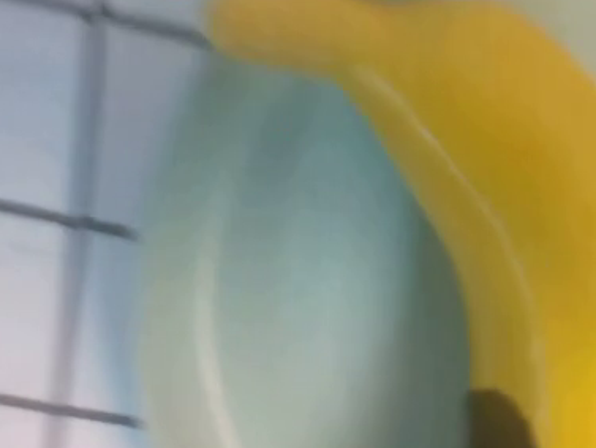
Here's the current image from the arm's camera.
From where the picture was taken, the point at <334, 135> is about 0.20 m away.
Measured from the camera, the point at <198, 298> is 0.21 m away.
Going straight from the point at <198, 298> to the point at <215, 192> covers 0.02 m.
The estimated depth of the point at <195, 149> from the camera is 0.20 m.
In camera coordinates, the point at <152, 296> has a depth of 0.20 m.
